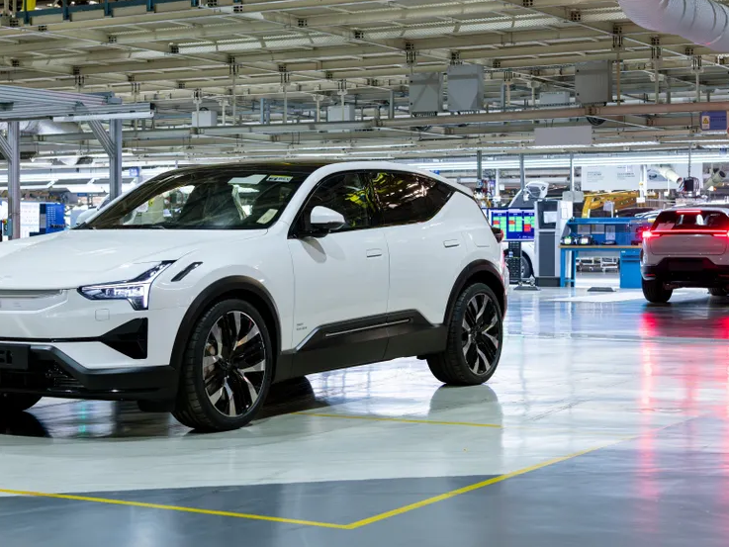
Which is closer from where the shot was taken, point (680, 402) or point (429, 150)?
point (680, 402)

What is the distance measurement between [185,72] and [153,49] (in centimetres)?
336

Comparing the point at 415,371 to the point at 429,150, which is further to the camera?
the point at 429,150

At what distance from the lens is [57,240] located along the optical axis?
7869mm

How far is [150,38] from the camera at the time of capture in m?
19.6

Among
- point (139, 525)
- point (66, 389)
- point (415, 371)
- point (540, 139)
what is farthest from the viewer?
point (540, 139)

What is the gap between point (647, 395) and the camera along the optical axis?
9.18 metres

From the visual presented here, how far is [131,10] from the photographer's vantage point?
58.2ft

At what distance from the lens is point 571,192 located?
3504cm

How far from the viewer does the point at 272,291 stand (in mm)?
7526

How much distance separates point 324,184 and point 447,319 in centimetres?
151

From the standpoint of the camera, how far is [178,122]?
34.7 m

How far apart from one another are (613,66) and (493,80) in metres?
2.48

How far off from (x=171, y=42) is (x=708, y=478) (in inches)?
637

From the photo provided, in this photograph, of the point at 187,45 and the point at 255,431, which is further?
the point at 187,45

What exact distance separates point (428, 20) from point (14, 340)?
12182 millimetres

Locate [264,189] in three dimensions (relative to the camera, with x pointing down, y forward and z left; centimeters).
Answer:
(-52, 822, 62)

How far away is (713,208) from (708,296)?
3.90 m

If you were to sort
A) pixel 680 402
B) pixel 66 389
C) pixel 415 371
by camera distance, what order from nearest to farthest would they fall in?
pixel 66 389 → pixel 680 402 → pixel 415 371

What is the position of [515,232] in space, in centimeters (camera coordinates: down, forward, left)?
(-90, 2920, -334)

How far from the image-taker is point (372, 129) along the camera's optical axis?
2575 cm

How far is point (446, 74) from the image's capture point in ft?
71.1

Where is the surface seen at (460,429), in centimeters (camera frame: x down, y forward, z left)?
(88, 751, -54)
